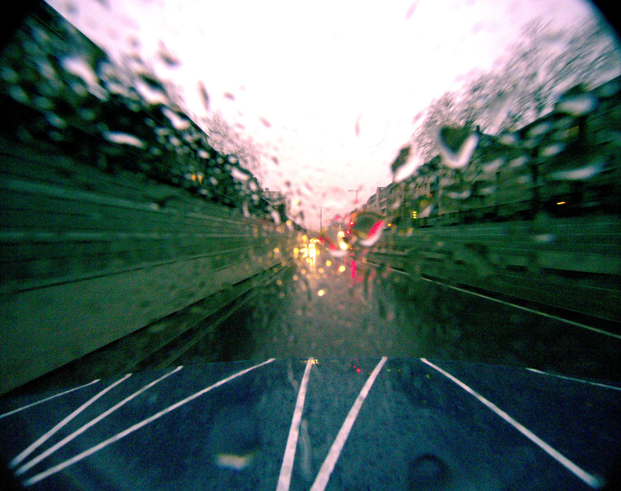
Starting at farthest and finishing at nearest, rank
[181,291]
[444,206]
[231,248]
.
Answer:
[444,206] > [231,248] > [181,291]

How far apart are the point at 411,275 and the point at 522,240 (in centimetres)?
1041

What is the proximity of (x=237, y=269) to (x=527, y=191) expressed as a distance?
38318mm

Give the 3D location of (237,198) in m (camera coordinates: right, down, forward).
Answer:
(-3.04, -2.03, 8.93)

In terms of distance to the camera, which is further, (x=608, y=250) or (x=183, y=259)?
(x=608, y=250)

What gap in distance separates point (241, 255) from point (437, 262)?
2338 centimetres

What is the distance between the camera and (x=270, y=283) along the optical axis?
10244 mm

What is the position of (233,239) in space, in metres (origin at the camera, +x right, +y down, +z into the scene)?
(-2.83, -0.31, 7.86)

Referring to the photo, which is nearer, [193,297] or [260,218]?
[193,297]

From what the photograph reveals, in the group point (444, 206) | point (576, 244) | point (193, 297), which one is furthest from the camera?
point (444, 206)

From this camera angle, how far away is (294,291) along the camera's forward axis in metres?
8.12

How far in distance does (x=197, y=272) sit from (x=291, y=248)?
70.8 feet

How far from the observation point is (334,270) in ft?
46.6

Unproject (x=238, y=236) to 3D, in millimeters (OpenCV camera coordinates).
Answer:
(-2847, -456, 8451)

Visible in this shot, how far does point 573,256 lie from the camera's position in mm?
11702

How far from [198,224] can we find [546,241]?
1863 centimetres

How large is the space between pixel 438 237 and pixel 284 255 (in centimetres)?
1741

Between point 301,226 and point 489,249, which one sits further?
point 301,226

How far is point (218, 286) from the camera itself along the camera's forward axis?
6450 millimetres

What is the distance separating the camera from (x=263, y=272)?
1224 cm

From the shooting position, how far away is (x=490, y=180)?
4150cm

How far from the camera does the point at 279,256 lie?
696 inches

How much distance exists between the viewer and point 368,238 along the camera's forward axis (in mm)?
56567
